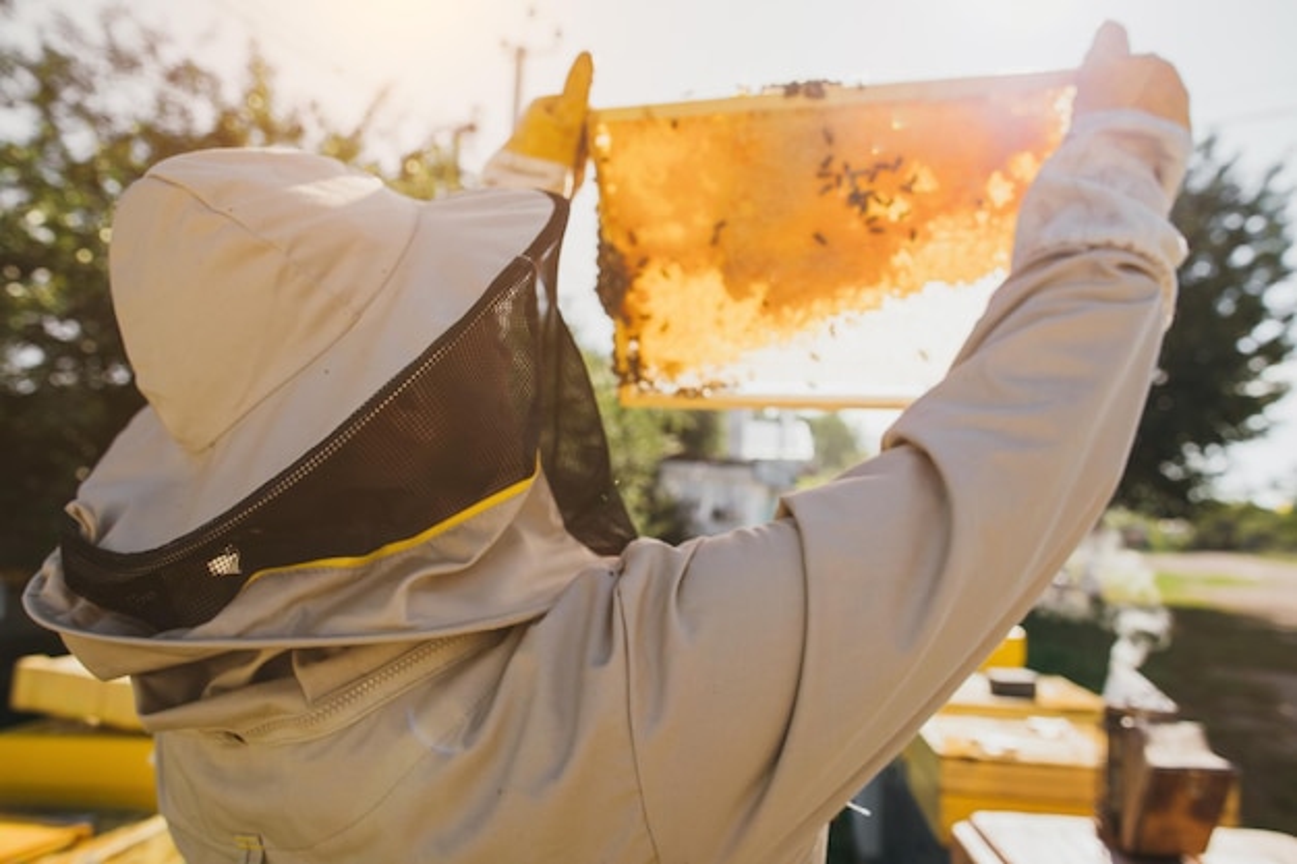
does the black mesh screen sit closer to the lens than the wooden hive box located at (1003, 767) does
Yes
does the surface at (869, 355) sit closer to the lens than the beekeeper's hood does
No
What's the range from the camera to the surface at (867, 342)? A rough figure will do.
Around 1.4 meters
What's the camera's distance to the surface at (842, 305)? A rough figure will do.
Around 1.4 meters
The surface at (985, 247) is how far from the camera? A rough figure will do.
Around 1.3 meters
